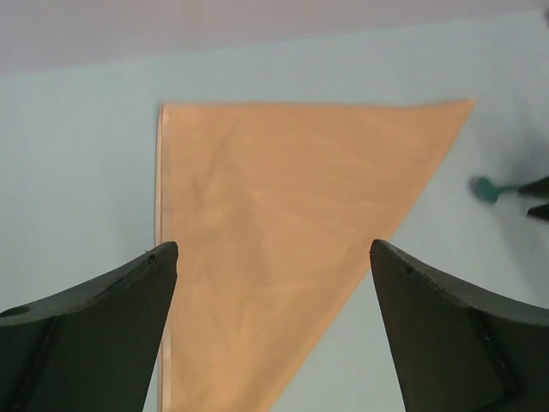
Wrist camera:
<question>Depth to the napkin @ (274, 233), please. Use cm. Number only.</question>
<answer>41.8</answer>
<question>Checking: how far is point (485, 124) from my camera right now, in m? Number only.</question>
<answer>0.527</answer>
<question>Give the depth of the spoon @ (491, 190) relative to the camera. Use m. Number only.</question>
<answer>0.479</answer>
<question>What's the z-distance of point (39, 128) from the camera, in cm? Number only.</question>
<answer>40.7</answer>
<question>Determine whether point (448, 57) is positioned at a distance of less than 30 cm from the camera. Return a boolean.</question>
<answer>False</answer>
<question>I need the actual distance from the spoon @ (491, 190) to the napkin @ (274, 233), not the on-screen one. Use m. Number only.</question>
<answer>0.323</answer>
